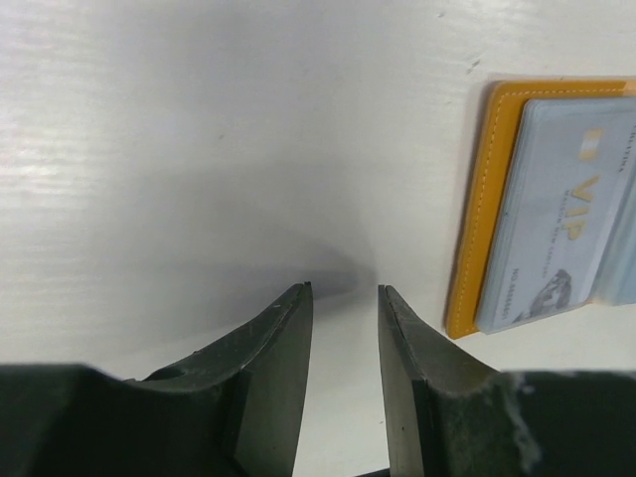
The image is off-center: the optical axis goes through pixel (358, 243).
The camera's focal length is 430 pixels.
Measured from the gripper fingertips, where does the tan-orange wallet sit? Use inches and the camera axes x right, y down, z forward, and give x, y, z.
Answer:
(2.1, -2.6, -0.4)
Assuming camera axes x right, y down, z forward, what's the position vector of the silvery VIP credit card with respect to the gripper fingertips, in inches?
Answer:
(3.4, -2.2, 0.2)
